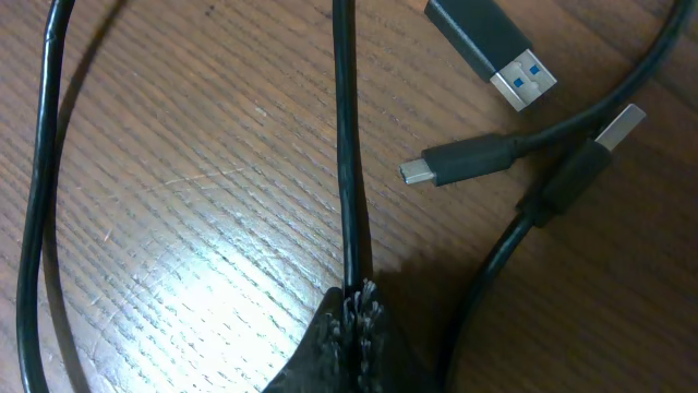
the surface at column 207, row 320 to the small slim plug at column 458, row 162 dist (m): 0.084
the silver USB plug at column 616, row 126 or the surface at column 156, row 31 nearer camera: silver USB plug at column 616, row 126
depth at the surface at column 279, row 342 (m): 0.100
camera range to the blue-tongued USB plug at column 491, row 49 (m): 0.093
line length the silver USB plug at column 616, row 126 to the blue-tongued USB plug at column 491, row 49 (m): 0.039
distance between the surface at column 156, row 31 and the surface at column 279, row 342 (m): 0.104
